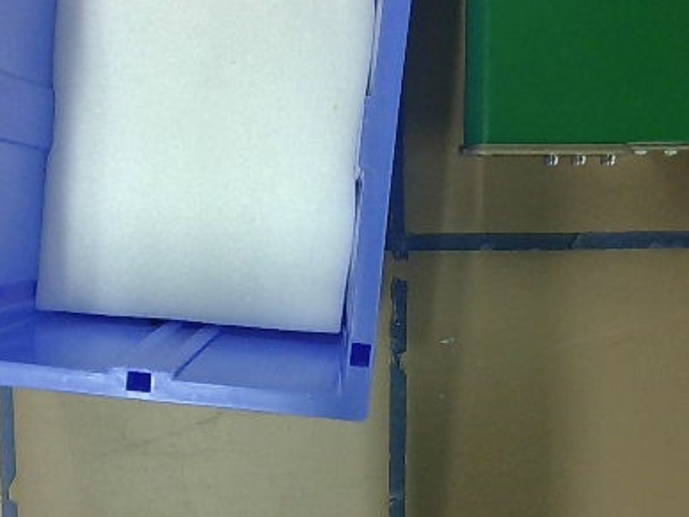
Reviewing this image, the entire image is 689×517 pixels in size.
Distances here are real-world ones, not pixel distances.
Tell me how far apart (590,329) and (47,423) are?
1.097ft

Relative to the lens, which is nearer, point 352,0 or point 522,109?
point 522,109

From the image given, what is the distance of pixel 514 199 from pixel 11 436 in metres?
0.338

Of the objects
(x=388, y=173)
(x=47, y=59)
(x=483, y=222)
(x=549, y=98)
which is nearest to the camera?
(x=388, y=173)

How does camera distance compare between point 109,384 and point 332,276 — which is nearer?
point 109,384

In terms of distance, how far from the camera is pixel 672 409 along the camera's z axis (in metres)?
0.491

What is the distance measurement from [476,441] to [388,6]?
268 millimetres

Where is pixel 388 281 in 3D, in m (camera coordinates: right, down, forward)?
(0.026, 0.014, 0.490)

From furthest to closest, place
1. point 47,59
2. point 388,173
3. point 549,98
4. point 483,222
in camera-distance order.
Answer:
point 483,222
point 47,59
point 549,98
point 388,173

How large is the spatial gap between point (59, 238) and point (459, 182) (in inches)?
9.06

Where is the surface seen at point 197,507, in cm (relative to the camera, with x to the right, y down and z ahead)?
(-9.1, 15.4, 50.1)

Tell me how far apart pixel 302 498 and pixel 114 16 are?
0.300m

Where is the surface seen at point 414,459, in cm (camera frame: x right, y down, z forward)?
(4.3, 12.2, 49.6)

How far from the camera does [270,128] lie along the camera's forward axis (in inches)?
17.85

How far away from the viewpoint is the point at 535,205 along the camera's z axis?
484 mm

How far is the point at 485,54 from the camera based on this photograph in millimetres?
412

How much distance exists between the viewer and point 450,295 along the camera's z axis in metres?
0.489

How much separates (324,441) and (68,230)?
7.65 inches

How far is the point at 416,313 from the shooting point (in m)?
0.490

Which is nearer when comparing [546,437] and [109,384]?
[109,384]

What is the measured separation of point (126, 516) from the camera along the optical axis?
502mm

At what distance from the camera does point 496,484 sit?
49.6 centimetres

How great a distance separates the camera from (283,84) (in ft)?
1.483
